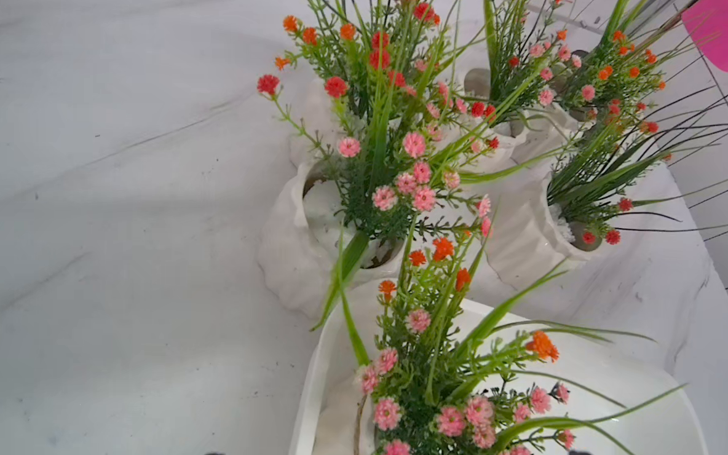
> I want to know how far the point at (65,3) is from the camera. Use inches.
About 12.3 in from the camera.
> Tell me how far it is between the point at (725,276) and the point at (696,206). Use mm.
It comes to 117 mm.
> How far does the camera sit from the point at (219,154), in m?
The depth is 0.321 m.
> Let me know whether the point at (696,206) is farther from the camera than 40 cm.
yep
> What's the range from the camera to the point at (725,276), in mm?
Roughly 647 mm from the viewpoint.
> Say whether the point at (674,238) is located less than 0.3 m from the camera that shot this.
nope
